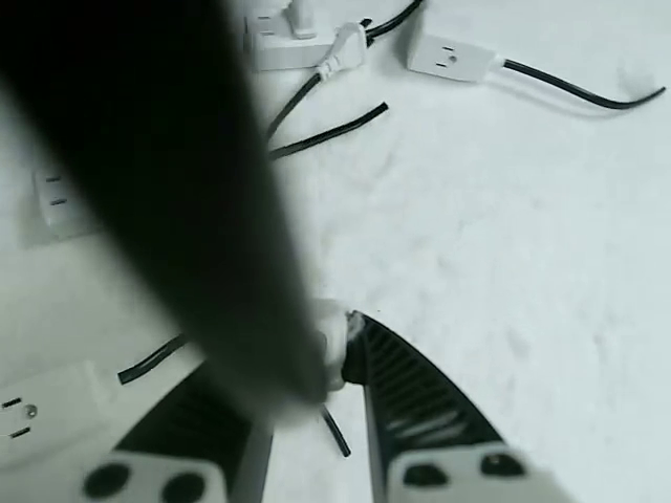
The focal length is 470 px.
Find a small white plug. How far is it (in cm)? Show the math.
Location: (346, 55)
Endpoints: (331, 46), (361, 64)
Size in pixels = √((361 − 331)² + (64 − 46)²) = 35 px
Actual size ≈ 2.1 cm
Distance = focal length × actual size / size in pixels = 470 × 2.1 / 35 = 28.2 cm
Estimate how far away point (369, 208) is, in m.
0.253
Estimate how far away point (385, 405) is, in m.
0.096
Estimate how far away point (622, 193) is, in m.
0.284
